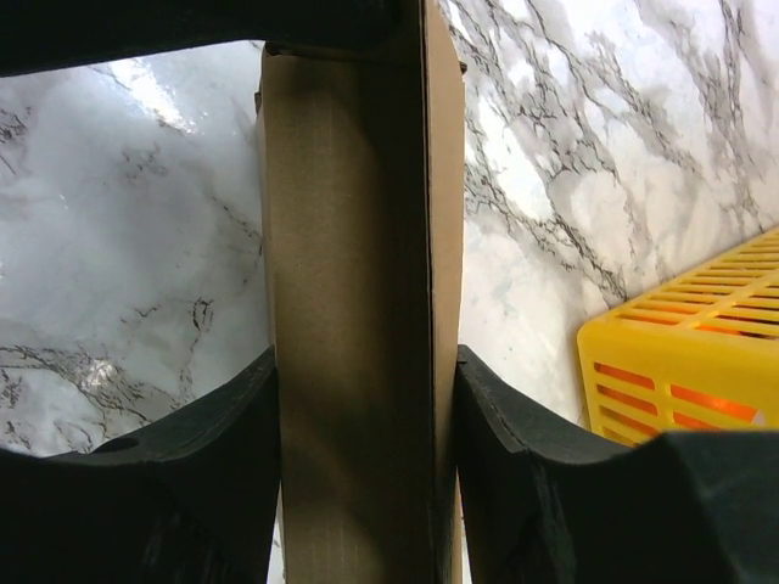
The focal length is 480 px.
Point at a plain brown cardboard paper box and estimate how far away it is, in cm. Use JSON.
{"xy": [360, 130], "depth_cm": 10.8}
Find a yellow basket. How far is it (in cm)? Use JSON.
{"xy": [683, 358], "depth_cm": 21.0}
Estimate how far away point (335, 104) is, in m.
0.107
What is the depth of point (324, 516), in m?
0.129
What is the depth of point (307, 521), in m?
0.130
